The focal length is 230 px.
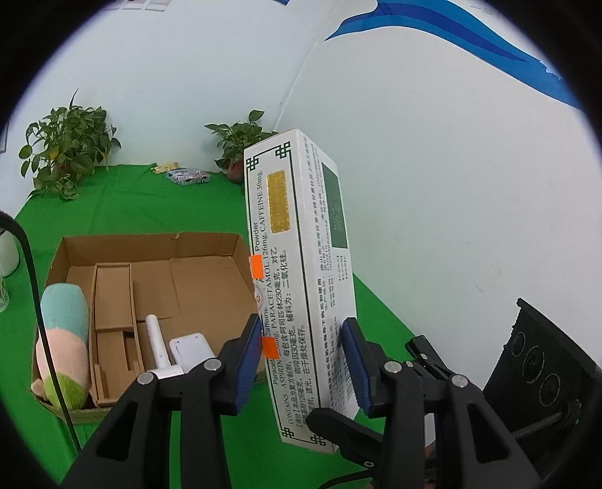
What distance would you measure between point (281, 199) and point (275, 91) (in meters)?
1.224

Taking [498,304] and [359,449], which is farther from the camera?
[498,304]

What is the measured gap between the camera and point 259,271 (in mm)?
113

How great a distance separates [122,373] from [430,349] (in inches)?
29.17

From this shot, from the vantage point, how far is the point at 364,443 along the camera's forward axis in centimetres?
7.1

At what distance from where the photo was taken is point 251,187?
118 millimetres

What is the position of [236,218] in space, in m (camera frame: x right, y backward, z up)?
(-0.248, -0.833, 0.151)

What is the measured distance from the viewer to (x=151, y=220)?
604mm

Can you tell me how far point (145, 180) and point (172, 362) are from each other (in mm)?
842

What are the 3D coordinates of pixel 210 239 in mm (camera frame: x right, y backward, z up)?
(-222, -526, 47)

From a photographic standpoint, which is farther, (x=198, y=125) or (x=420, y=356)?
(x=198, y=125)

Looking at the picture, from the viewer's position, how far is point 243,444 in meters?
0.261

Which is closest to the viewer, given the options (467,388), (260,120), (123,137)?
(467,388)

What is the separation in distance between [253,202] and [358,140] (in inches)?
31.79

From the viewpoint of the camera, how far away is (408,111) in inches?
23.58

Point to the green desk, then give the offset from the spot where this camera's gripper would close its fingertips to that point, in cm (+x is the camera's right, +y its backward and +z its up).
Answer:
(151, 211), offset (-50.7, -51.3, 19.4)

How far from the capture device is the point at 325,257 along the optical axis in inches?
4.36

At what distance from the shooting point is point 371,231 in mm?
760
